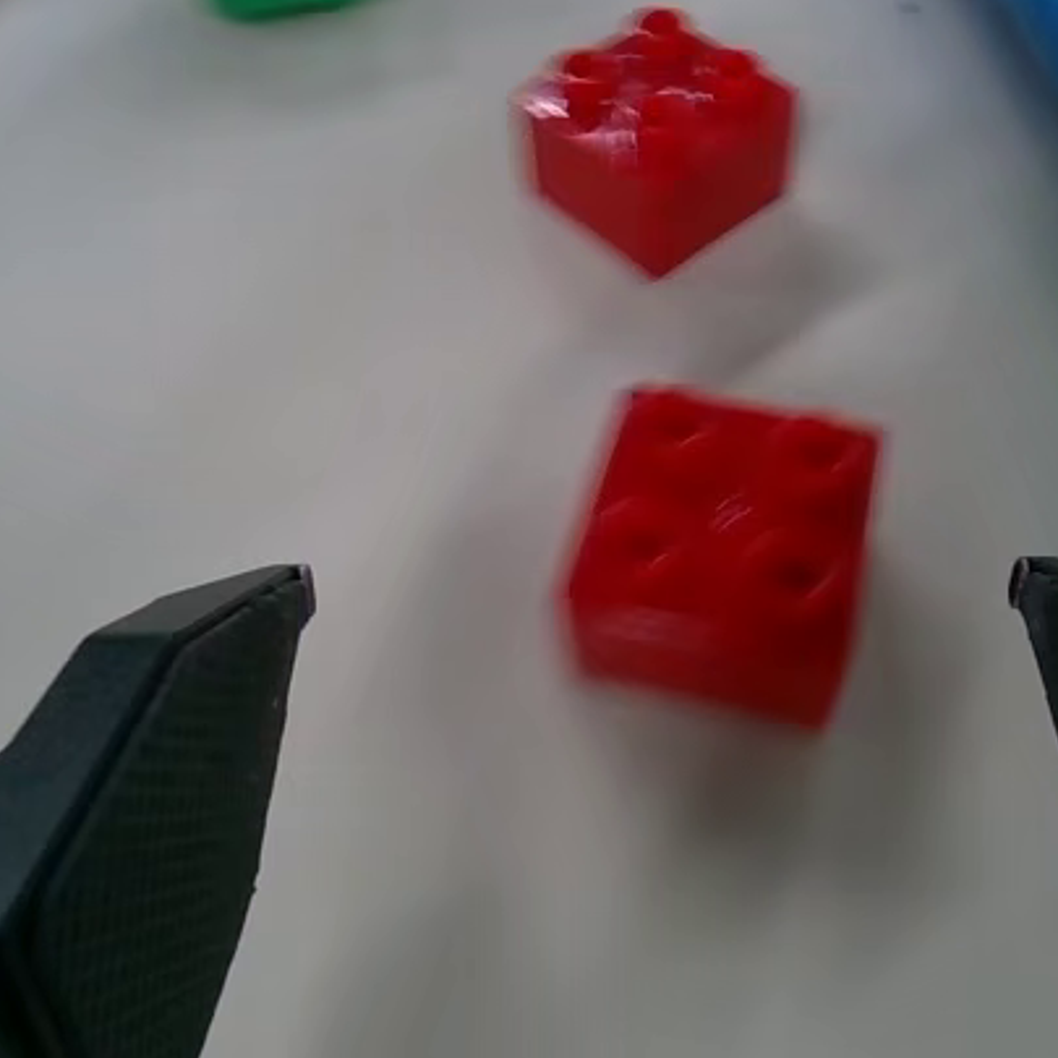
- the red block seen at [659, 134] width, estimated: 3.9 centimetres.
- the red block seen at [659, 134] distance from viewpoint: 15.3 centimetres.
